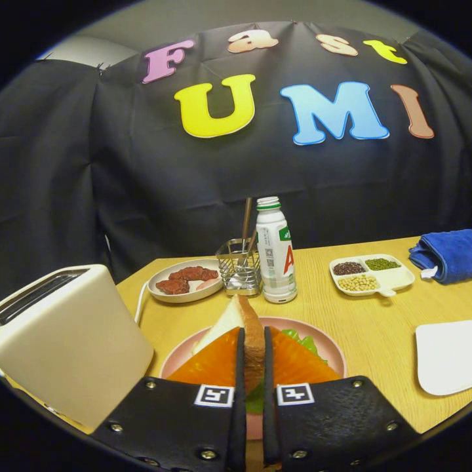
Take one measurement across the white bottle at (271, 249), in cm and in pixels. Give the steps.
Physical size ≈ 5.5 cm
Edge pixels: (258, 251), (292, 248)
Size in the image = √((292 − 258)² + (251 − 248)²) = 34 px
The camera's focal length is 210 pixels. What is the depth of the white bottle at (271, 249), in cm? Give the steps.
Distance = focal length × physical size / size in the image = 210 × 5.5 / 34 = 34.0 cm
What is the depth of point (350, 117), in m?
0.58
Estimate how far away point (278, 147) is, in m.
0.66
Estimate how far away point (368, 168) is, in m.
0.63
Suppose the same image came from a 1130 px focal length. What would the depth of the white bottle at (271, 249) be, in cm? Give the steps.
Distance = focal length × physical size / size in the image = 1130 × 5.5 / 34 = 182.8 cm
